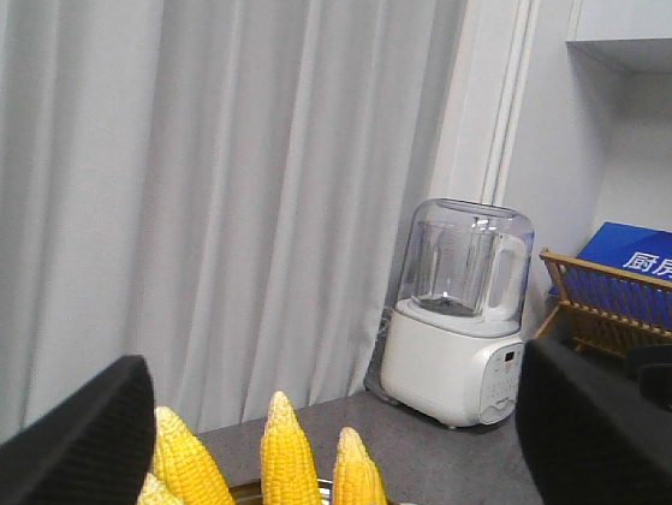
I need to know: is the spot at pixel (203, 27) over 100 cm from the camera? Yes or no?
No
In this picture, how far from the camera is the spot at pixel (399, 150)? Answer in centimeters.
The spot at pixel (399, 150) sits about 99.8 cm away.
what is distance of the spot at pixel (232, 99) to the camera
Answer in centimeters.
The depth is 75.8 cm.
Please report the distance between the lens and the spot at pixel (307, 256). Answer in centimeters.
That's 92.4 cm.
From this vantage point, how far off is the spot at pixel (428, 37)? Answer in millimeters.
It's 989 mm away.
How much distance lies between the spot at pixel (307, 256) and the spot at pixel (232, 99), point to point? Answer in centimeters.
It's about 27.6 cm.
